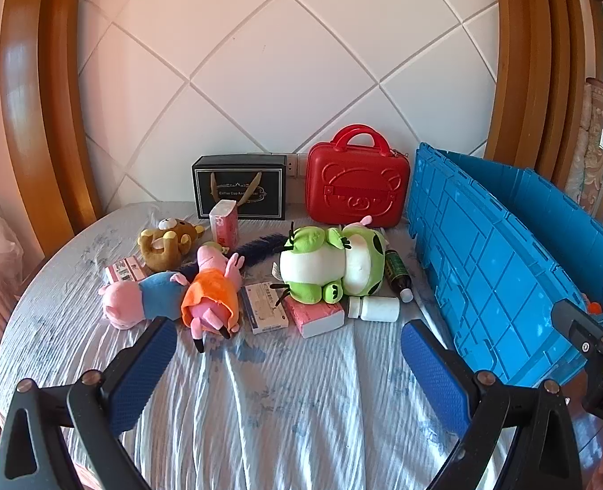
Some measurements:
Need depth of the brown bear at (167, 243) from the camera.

Approximately 53.7 cm

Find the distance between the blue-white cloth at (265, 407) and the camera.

Approximately 36.4 cm

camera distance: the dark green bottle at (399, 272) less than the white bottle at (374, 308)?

No

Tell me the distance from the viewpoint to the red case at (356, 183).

Approximately 72.4 cm

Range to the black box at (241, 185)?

Approximately 76.3 cm

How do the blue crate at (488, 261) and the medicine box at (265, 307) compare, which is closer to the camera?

The blue crate

